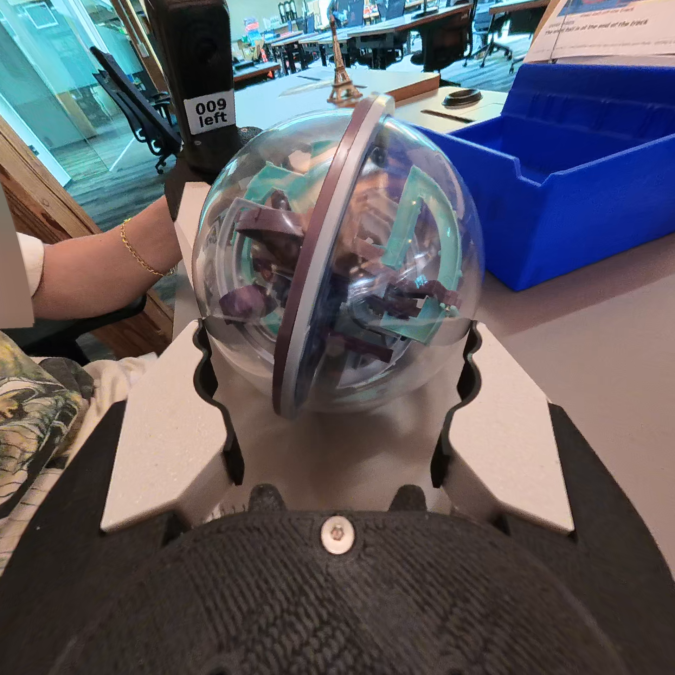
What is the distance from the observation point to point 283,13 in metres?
4.866

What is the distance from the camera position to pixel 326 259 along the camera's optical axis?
8.5 centimetres

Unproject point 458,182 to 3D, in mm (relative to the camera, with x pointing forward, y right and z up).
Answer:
(114, 49, 62)

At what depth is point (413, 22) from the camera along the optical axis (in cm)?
247.5

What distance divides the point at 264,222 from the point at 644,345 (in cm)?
25.8

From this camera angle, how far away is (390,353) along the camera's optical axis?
10.8 cm

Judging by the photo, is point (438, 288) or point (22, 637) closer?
point (22, 637)

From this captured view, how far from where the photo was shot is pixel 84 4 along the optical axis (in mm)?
4245

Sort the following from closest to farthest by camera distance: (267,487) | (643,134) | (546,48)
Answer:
(267,487)
(643,134)
(546,48)

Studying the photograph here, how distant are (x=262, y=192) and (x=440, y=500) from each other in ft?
0.568

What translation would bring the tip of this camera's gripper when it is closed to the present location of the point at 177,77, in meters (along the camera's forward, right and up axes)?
(0.034, -0.106, 0.157)

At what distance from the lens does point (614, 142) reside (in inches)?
11.69

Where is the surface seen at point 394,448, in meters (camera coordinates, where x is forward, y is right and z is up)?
(0.179, 0.036, -0.070)

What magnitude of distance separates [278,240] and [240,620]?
0.307 feet

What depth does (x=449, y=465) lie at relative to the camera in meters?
0.070

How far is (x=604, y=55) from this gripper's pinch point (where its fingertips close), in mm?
414

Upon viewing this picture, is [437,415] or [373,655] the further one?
[437,415]

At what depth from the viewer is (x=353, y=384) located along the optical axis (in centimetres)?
11.2

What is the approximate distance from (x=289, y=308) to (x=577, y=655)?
8.6 centimetres

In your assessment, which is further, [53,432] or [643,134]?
[643,134]

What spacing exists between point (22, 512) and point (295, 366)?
0.282 m

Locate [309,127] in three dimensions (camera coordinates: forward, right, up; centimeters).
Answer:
(10.6, -1.0, 7.9)

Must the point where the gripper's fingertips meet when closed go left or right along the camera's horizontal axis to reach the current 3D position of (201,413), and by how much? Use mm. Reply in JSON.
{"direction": "left", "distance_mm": 37}

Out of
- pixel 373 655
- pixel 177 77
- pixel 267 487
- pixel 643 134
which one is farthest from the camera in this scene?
pixel 643 134

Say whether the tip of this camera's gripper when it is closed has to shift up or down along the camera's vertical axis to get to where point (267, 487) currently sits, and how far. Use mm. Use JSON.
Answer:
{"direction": "down", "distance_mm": 46}

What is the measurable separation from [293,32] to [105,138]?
12.188 feet

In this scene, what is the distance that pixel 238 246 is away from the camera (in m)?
0.105
